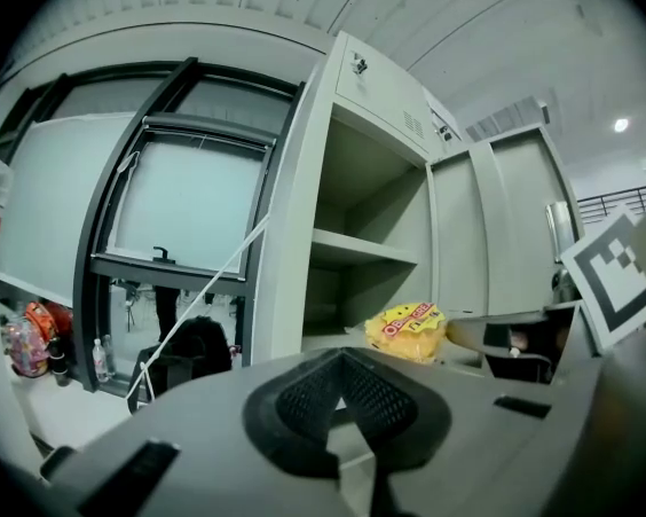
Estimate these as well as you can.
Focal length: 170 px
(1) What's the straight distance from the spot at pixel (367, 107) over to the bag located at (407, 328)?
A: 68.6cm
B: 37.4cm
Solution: B
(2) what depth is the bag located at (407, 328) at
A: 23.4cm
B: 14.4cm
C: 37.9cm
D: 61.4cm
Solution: B
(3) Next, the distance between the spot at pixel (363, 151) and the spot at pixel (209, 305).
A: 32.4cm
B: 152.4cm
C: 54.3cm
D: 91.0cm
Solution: D
